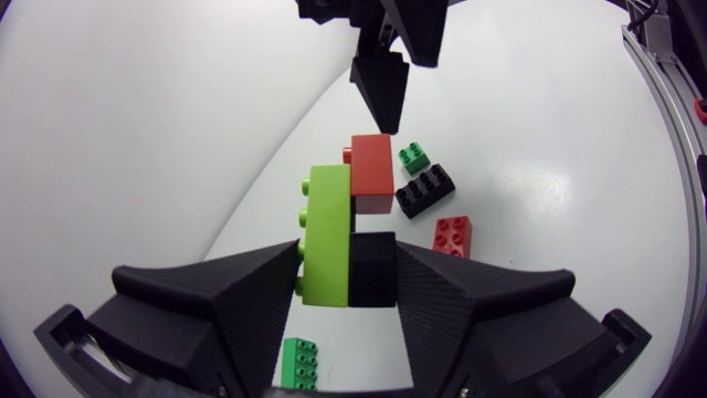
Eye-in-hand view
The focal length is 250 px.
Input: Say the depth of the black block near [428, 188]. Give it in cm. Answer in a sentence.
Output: Along the camera's viewing axis, the black block near [428, 188] is 25.6 cm out.
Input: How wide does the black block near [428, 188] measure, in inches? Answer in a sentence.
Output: A gripper closing on the black block near [428, 188] needs an opening of about 1.4 in.
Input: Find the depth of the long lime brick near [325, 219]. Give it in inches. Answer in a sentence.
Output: The depth of the long lime brick near [325, 219] is 4.3 in.
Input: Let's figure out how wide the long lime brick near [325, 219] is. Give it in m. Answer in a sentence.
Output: The width of the long lime brick near [325, 219] is 0.019 m.
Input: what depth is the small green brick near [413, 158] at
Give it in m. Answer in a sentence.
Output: The small green brick near [413, 158] appears at a camera distance of 0.304 m.
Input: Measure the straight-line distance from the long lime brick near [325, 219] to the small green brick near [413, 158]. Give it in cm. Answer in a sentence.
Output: The straight-line distance between the long lime brick near [325, 219] and the small green brick near [413, 158] is 22.2 cm.
